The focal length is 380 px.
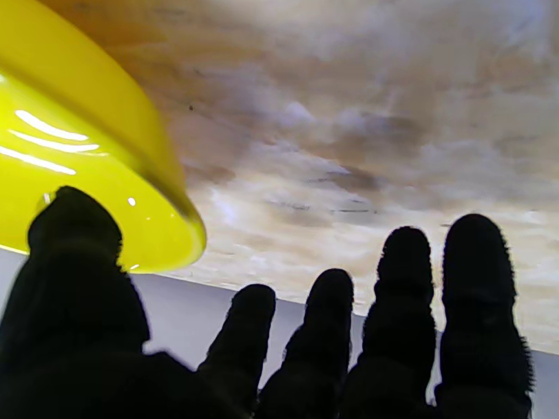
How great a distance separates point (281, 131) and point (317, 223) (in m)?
0.077

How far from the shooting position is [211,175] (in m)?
0.174

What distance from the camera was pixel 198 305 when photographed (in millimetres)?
400

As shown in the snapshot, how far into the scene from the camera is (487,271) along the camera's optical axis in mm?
98

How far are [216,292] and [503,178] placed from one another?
329 millimetres

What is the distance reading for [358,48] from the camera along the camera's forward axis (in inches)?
3.82

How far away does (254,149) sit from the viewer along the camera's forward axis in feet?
0.486

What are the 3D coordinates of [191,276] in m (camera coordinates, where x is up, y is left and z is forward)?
(-0.061, 0.081, 0.351)

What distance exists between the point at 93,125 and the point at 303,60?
2.25 inches

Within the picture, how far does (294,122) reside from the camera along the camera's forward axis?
0.129m

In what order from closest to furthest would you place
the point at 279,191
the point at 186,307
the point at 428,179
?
1. the point at 428,179
2. the point at 279,191
3. the point at 186,307

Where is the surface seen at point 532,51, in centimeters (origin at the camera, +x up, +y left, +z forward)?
(3.8, -6.1, 8.6)

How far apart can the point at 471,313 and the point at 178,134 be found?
0.119 m

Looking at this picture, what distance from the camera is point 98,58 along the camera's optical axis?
86 millimetres

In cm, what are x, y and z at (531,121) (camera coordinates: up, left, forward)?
(2.6, -7.4, 10.6)

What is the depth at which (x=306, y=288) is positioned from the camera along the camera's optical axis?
1.051ft

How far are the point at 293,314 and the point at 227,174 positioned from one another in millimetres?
273

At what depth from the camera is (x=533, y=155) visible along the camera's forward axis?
118 millimetres

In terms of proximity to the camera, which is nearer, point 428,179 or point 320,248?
point 428,179

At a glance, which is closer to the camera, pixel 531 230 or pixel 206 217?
pixel 531 230

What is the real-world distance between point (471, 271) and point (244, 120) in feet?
0.287

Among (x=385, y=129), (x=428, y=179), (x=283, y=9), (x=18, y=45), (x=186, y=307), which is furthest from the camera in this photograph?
(x=186, y=307)

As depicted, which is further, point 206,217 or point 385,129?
point 206,217
